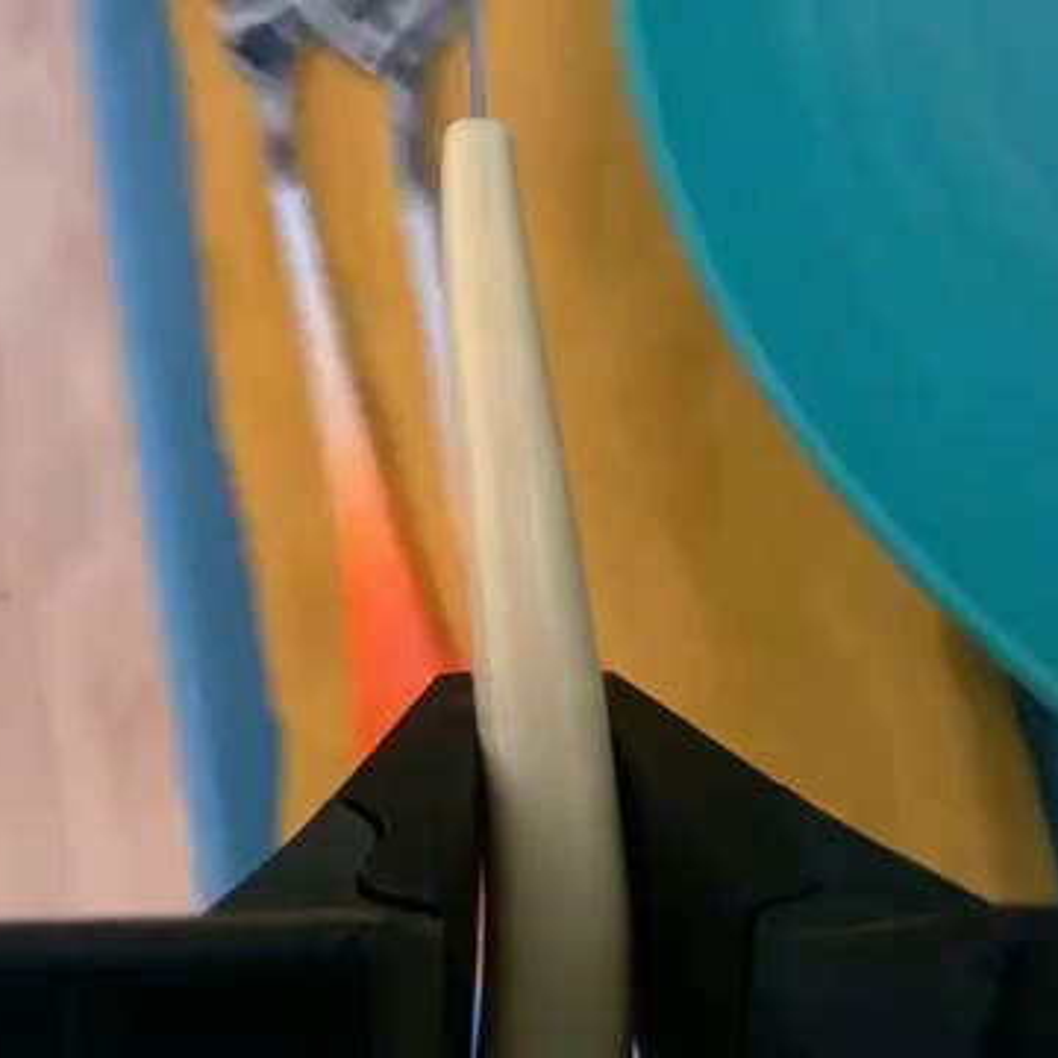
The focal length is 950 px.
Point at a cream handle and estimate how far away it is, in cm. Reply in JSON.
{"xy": [509, 648], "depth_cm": 8.2}
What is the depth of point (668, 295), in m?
0.136
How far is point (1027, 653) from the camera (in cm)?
8.9
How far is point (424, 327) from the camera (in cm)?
16.1
